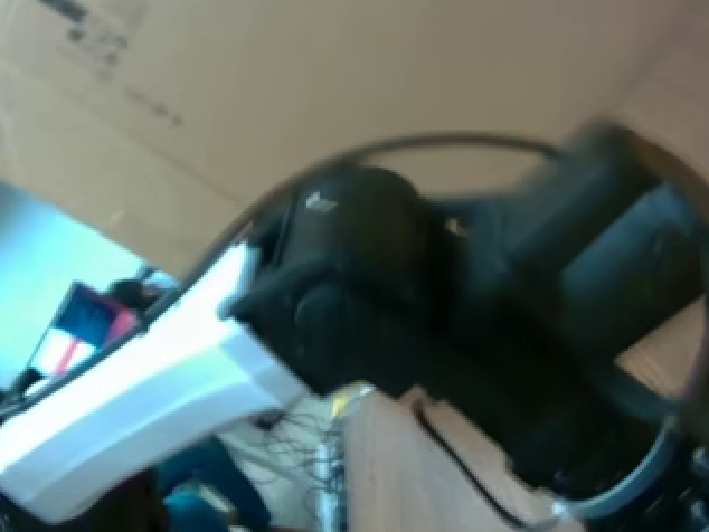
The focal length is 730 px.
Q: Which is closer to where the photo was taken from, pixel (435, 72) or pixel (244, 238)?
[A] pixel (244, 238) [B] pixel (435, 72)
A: A
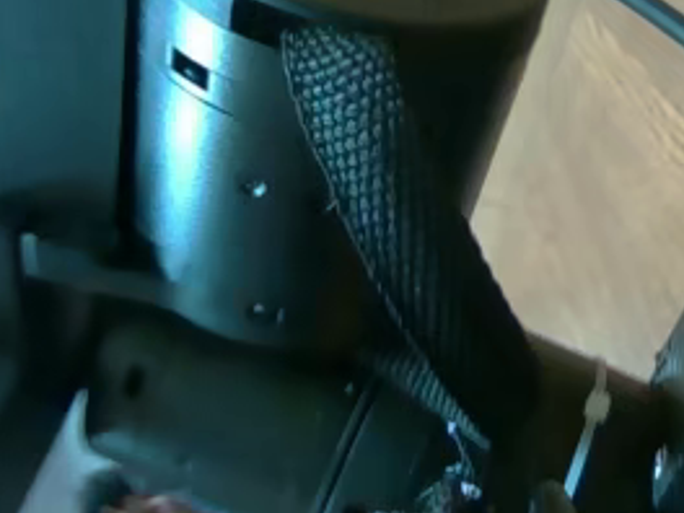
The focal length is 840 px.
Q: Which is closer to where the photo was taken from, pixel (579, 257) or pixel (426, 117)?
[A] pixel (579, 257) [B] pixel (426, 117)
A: B
